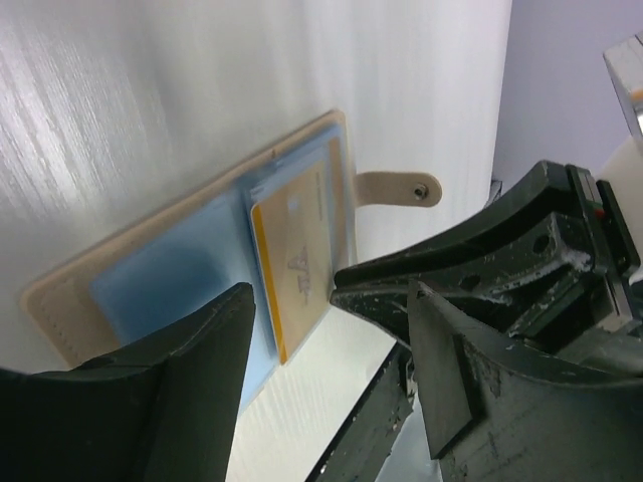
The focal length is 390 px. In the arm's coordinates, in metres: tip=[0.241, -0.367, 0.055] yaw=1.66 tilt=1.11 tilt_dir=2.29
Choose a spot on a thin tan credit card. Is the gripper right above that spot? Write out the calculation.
Thin tan credit card: at (291, 226)
Going straight down, the gripper lands at: (263, 274)
Offset right in the picture ≈ 0.021 m
Offset up in the picture ≈ 0.016 m
Picture right, in the arm's axes = (cos(yaw), sin(yaw)) = (cos(1.66), sin(1.66)) = (-0.089, 0.996)
Picture up, in the arm's axes = (-sin(yaw), cos(yaw)) = (-0.996, -0.089)
Move = offset right × picture right + offset up × picture up = 0.021 × (-0.089, 0.996) + 0.016 × (-0.996, -0.089) = (-0.018, 0.019) m
New position = tip + move = (0.241, -0.367) + (-0.018, 0.019) = (0.223, -0.348) m
Distance to move = √((-0.018)² + 0.019²) = 0.026 m
Lined up (within 0.02 m)? 0.026 ≥ 0.02, so no
